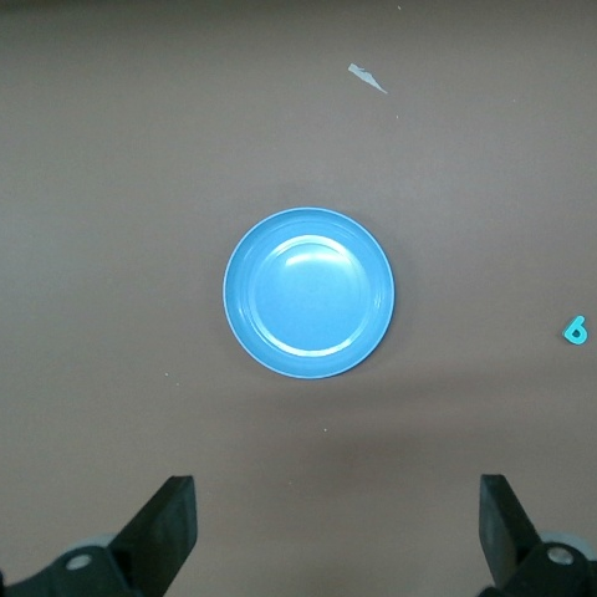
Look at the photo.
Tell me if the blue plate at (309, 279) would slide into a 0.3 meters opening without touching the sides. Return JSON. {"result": true}
